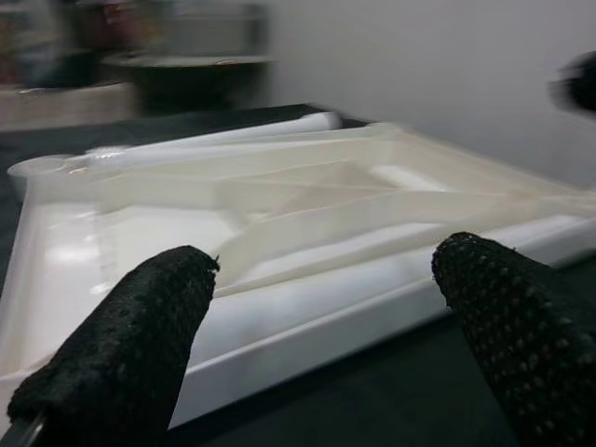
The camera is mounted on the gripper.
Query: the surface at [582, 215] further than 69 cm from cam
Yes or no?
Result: no
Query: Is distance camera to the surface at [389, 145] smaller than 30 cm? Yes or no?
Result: no
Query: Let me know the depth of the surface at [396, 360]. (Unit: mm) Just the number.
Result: 220
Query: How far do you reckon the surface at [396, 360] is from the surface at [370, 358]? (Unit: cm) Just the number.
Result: 1.5
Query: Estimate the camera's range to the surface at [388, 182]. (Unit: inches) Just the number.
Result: 18.2
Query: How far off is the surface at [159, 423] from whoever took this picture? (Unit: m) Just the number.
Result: 0.067
